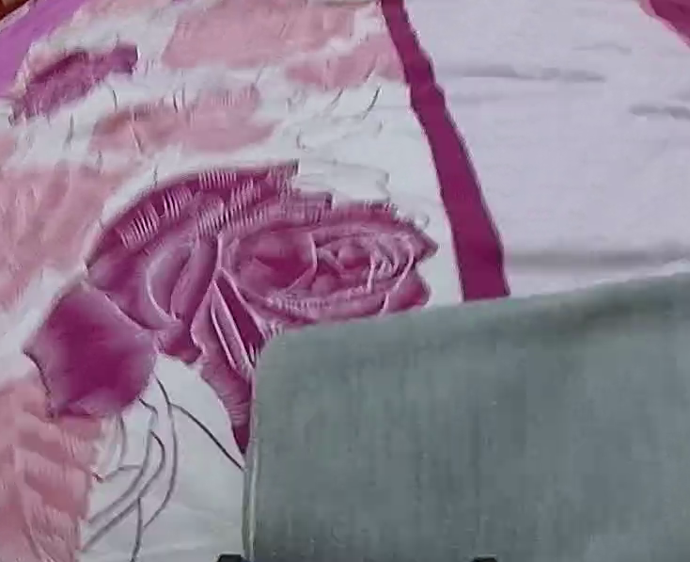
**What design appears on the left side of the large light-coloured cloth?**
It bears a large magenta rose print with pink patches and thin dark lines.

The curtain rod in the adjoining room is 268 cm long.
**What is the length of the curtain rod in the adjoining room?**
268 cm

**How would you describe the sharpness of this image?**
The image is somewhat soft and lacks fine detail.

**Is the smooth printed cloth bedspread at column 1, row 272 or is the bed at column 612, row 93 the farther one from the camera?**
The bed.

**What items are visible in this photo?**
A printed cloth and a folded grey-green fabric.

